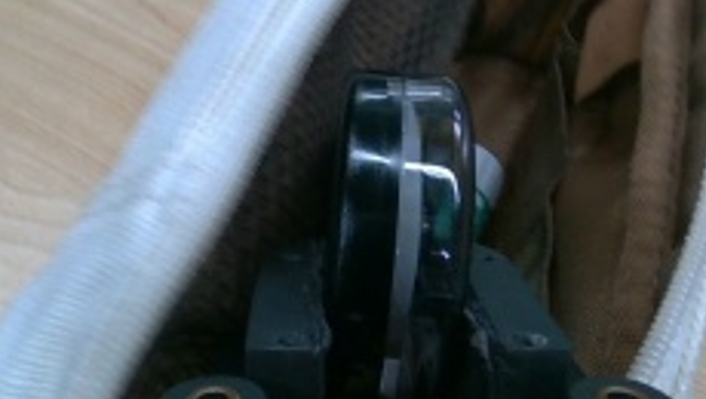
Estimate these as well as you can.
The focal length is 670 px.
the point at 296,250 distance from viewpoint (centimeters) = 10.3
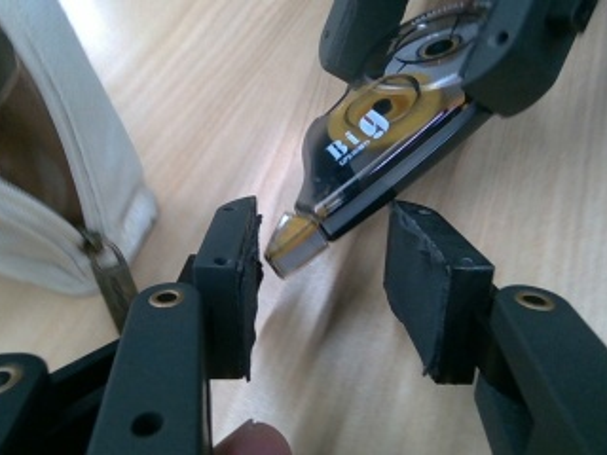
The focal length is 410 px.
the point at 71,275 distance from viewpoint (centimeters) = 12.1
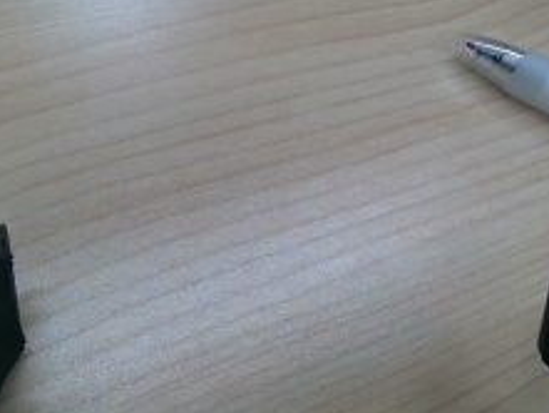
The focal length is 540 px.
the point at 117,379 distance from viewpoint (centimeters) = 9.2
